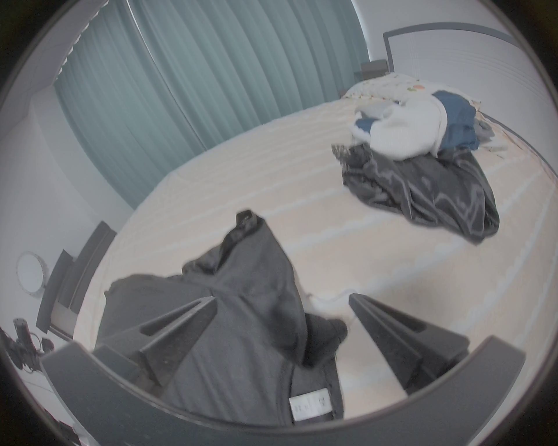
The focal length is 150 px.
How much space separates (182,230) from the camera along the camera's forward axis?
1.083ft

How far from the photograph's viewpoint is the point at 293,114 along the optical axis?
32.77 inches

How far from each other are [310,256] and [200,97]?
1.549m

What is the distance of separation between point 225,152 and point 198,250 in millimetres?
639

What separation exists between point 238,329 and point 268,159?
40.8cm

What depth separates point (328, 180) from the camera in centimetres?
25.7

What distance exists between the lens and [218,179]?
18.19 inches

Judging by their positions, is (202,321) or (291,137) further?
(291,137)

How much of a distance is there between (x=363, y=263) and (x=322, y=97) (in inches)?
58.27

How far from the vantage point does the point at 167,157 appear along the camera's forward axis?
1.343 meters

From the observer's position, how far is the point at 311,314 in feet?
0.430

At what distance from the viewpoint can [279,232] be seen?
218 millimetres

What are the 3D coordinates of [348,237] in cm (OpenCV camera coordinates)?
(8.4, 1.7, 17.3)

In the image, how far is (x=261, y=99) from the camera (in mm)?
1044

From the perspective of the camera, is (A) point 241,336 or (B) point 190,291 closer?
(A) point 241,336

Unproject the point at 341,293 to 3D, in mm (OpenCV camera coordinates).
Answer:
(62, 69, 136)

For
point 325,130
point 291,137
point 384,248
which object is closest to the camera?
point 384,248

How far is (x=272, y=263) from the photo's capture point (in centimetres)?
17.8

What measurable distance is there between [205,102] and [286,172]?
1326mm

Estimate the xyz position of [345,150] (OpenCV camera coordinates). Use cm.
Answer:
(9.6, -10.4, 19.3)

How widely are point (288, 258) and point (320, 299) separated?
0.063 metres

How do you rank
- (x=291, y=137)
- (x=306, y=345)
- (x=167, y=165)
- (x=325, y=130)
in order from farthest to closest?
(x=167, y=165) > (x=291, y=137) > (x=325, y=130) > (x=306, y=345)

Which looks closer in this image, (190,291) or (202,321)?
(202,321)
